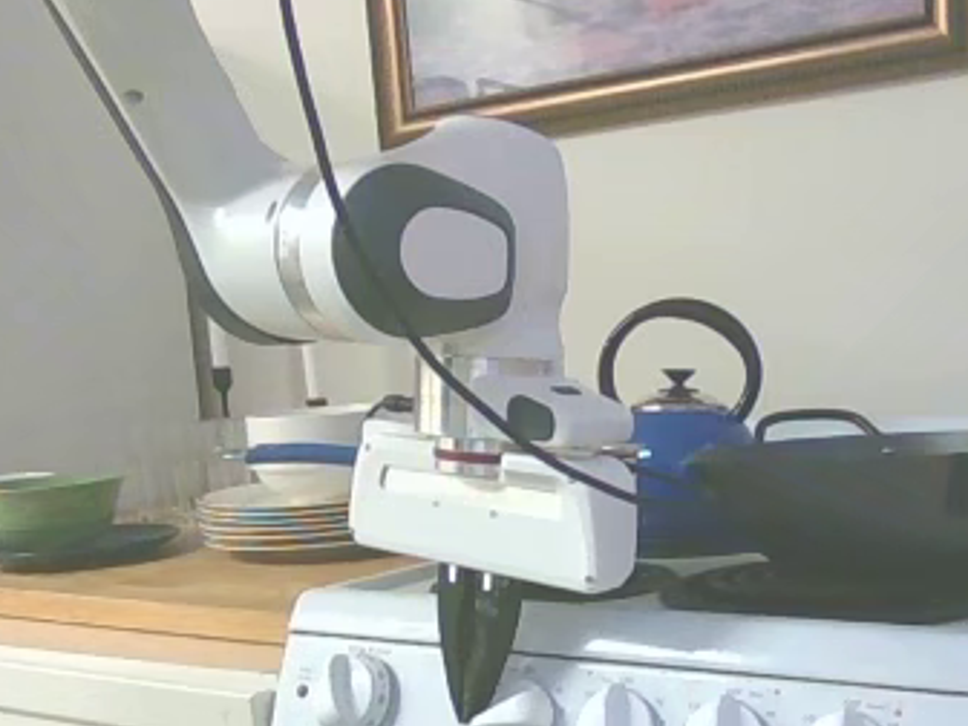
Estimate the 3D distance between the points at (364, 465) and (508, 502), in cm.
11.6
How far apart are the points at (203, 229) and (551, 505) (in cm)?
23.4
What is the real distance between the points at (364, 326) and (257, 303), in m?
0.074
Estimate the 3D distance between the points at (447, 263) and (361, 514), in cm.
21.2
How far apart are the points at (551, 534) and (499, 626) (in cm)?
8.2
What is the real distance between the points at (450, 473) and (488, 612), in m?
0.085
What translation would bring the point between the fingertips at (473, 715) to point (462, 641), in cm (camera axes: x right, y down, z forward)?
-0.5, -4.8, -1.5
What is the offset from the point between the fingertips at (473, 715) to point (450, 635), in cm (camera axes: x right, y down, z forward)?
-1.2, -5.1, -1.0
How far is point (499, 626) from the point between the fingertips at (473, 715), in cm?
6.3
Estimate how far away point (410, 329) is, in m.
0.567
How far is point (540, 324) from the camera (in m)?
0.642
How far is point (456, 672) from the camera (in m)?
0.691
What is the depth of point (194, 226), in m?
0.601
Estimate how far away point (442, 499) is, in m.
0.676
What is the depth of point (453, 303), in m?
0.569
